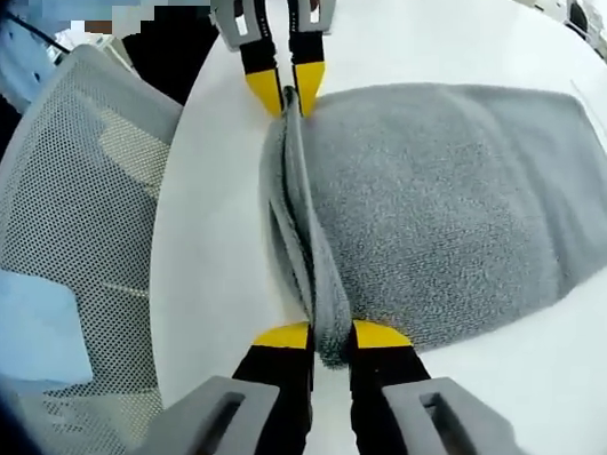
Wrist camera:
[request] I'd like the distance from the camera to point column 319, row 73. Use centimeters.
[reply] 14.3
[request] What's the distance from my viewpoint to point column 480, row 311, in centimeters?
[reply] 9.7
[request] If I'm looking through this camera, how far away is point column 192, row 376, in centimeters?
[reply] 13.4
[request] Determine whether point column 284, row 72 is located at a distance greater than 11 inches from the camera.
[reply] nope
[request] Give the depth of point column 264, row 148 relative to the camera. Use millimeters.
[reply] 174
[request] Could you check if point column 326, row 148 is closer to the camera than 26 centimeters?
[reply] yep
